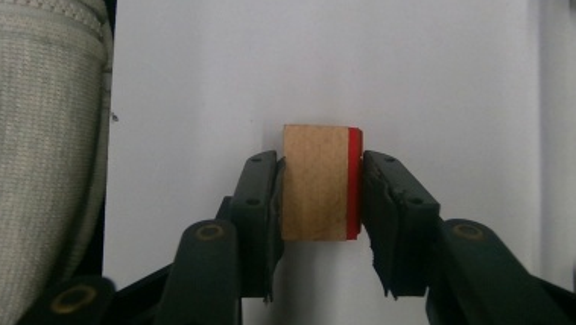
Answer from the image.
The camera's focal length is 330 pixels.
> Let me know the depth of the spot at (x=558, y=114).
Somewhere near 11.8 centimetres.
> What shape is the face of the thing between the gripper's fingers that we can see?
Rectangular
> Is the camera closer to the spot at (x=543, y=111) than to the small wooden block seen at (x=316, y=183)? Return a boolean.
false
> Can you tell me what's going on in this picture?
A dark gripper is holding a small wooden block with a red side over a plain white surface, with some light grey fabric at the left.
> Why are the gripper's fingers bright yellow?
The gripper's fingers are actually dark grey or black, not bright yellow.
